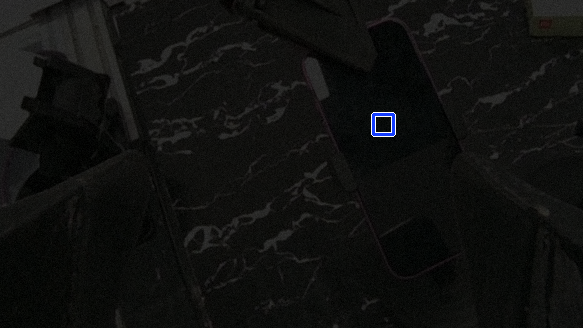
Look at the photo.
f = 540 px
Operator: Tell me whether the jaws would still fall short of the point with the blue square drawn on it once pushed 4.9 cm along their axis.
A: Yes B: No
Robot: A
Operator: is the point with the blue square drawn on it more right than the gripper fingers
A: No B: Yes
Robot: B
